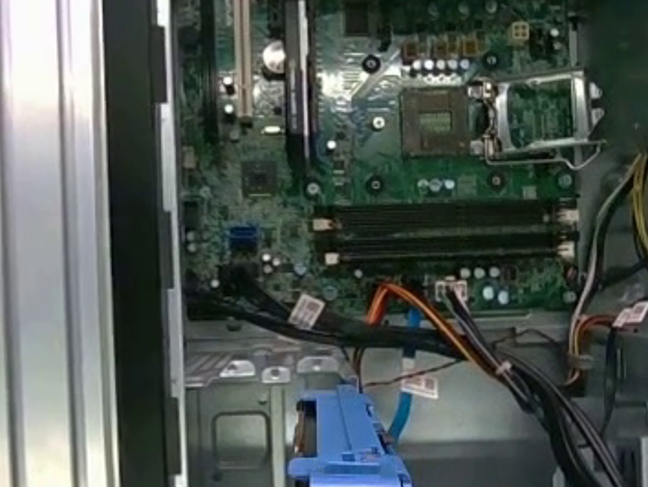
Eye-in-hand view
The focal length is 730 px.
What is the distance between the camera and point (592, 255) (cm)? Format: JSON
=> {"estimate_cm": 45.5}
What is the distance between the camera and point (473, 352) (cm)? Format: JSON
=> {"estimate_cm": 39.9}
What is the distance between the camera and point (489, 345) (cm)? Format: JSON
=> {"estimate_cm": 40.4}
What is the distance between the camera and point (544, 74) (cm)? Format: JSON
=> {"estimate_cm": 45.8}
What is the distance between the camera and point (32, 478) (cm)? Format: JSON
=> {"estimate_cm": 45.9}
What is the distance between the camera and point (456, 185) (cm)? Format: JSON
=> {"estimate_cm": 45.9}
